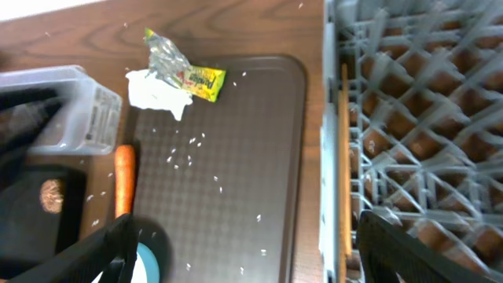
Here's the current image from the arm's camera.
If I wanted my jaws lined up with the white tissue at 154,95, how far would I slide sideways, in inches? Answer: Left by 6.3 inches
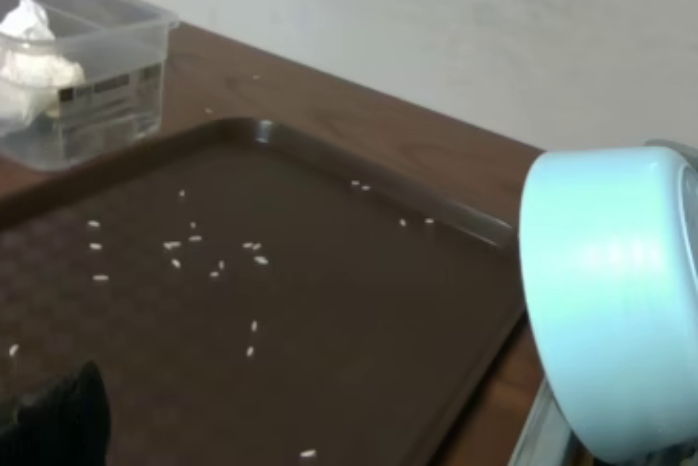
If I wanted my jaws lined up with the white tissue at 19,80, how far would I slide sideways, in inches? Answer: Left by 10.2 inches
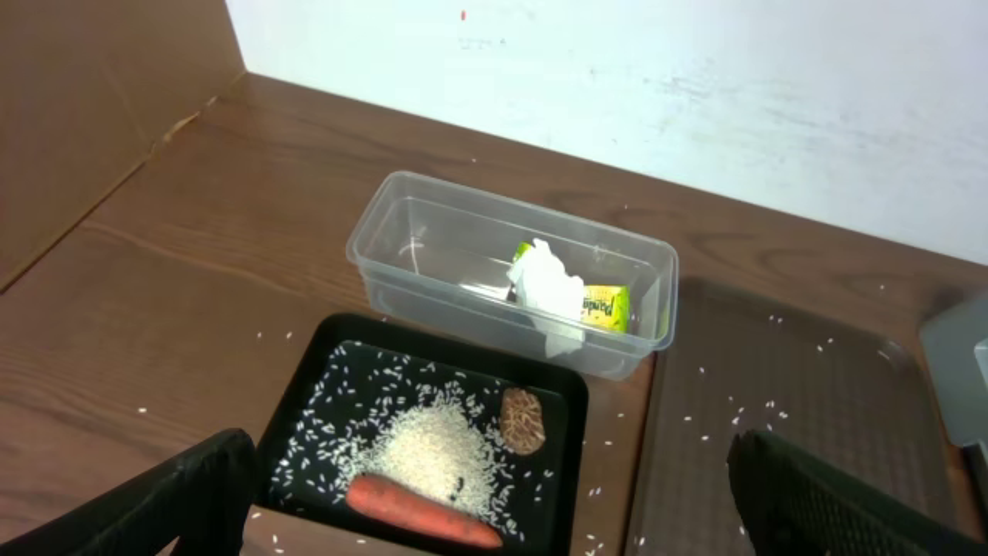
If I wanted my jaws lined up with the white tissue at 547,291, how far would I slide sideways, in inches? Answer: Right by 2.1 inches
